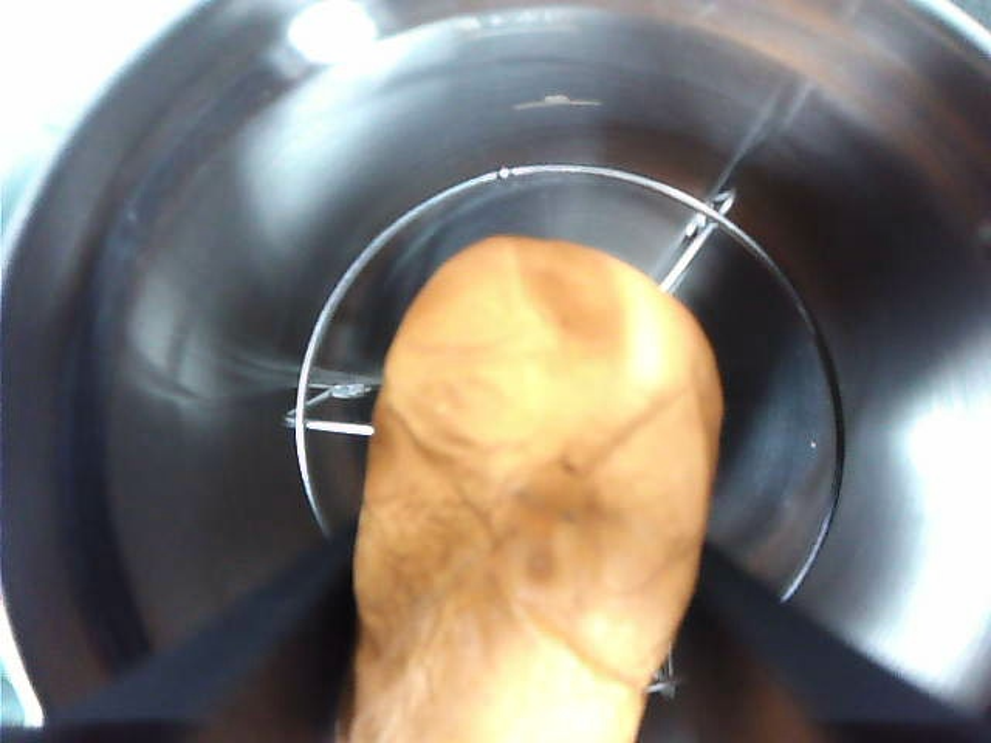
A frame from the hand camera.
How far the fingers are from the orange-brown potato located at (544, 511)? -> 3.6 centimetres
